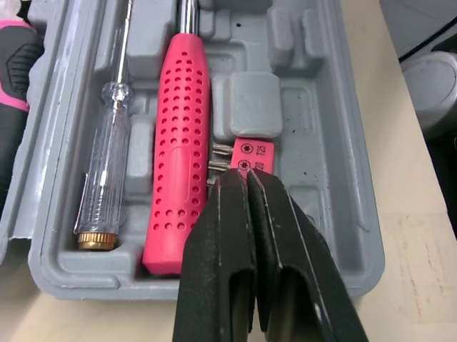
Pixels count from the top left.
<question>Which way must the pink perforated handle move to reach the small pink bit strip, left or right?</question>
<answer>Right</answer>
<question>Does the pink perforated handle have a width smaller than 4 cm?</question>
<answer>Yes</answer>
